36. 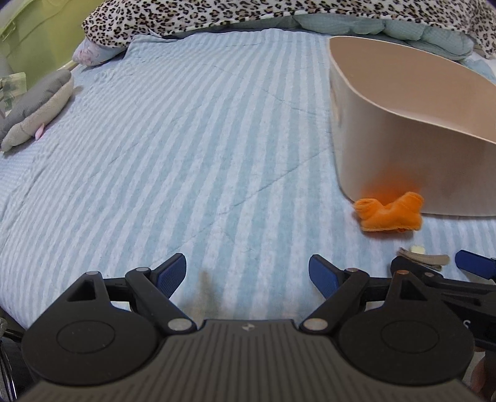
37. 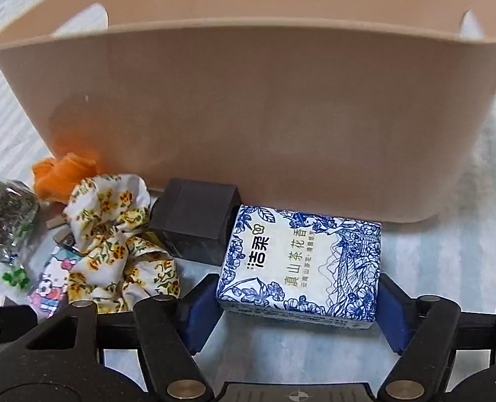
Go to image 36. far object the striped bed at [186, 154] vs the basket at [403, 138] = The striped bed
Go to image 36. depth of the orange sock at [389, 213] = 17 centimetres
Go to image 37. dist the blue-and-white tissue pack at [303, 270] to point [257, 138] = 6 centimetres
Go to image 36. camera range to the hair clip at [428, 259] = 16 centimetres
